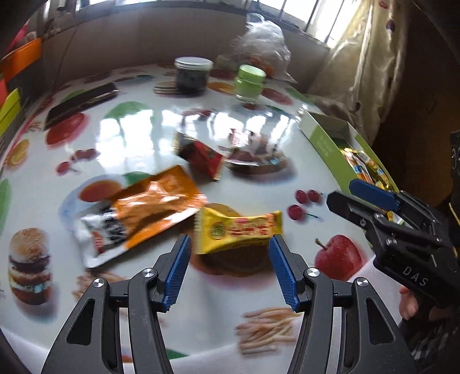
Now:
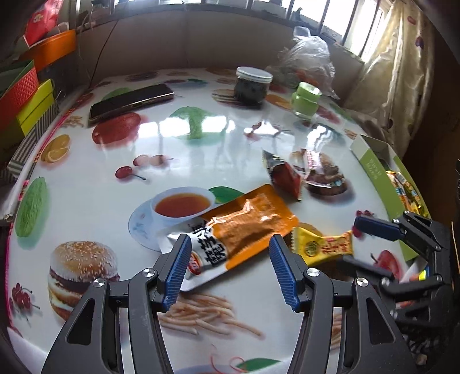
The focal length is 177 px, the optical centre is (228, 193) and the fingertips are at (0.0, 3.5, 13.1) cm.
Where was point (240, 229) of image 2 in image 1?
[141, 210]
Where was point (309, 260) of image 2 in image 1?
[213, 244]
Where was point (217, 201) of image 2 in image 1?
[126, 184]
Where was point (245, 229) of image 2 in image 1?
[146, 209]
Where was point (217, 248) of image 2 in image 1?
[117, 228]
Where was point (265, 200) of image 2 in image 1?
[172, 181]
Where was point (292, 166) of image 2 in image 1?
[215, 146]
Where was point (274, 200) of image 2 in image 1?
[182, 181]
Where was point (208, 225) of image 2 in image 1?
[113, 207]
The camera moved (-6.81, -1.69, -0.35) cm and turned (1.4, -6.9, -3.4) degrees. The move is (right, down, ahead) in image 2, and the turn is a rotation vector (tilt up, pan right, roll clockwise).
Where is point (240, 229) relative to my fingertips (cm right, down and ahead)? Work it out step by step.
In image 1: (141, 210)
Lens distortion: too large to triangulate
Depth by eye ≈ 14.7 cm
Right of the camera = (x − centre x) × depth ÷ focal length = (240 − 228) × 14.7 ÷ 177 = 1.0 cm
Down from the camera = (y − centre y) × depth ÷ focal length = (229 − 193) × 14.7 ÷ 177 = 3.0 cm
From the fingertips = (right, down, depth) − fingertips = (1.0, 3.0, 14.7) − (0.0, 3.5, 13.1) = (1.0, -0.5, 1.6) cm
Is that point where the fingertips would close? no
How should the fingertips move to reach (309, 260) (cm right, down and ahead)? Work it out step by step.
In image 1: (213, 244)
Lens distortion: too large to triangulate
Depth by eye ≈ 13.6 cm
Right of the camera ≈ 7.1 cm
Down from the camera ≈ 5.9 cm
From the fingertips = (right, down, depth) − fingertips = (7.1, 5.9, 13.6) − (0.0, 3.5, 13.1) = (7.1, 2.4, 0.5) cm
Is that point where the fingertips would close? no
